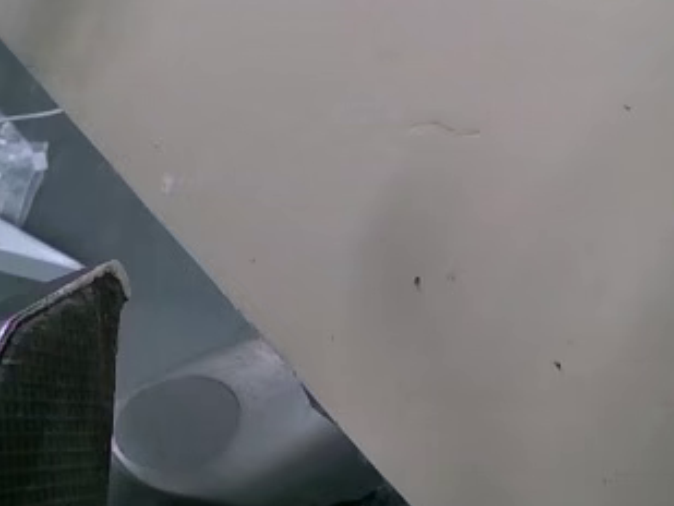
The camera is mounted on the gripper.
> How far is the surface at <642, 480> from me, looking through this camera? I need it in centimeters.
11.9 centimeters.
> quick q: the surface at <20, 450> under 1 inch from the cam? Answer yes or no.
No.
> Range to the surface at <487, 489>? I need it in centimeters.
Maybe 13.5 centimeters.
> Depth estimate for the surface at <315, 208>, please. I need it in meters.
The camera is 0.174 meters from the surface at <315, 208>.
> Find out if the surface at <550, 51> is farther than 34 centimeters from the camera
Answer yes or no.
No.
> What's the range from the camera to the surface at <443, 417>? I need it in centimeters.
Its depth is about 14.3 centimeters.
